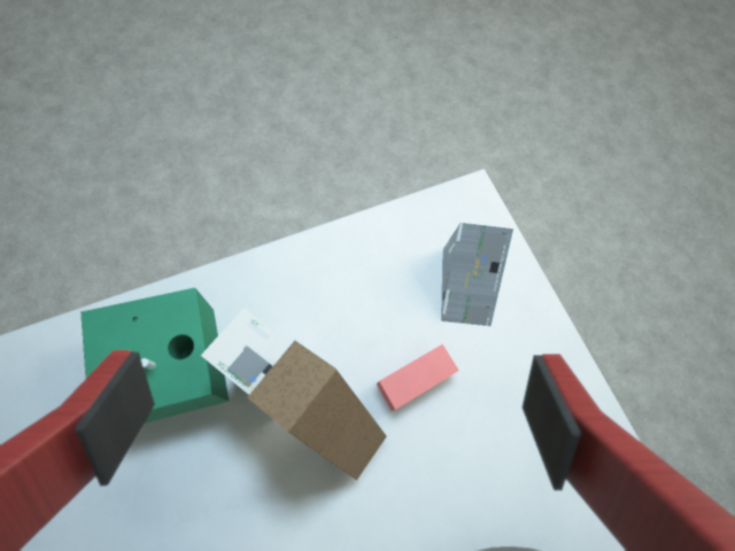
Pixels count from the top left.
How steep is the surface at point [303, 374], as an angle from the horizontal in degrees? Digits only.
23

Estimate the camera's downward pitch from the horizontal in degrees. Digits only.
70

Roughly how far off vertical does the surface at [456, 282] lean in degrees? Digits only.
51

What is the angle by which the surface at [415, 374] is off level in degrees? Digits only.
0

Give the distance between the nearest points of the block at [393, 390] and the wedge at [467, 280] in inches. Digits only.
1

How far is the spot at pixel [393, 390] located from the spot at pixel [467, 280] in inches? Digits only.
5

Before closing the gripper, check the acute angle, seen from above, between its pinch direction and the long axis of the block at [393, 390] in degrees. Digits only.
31

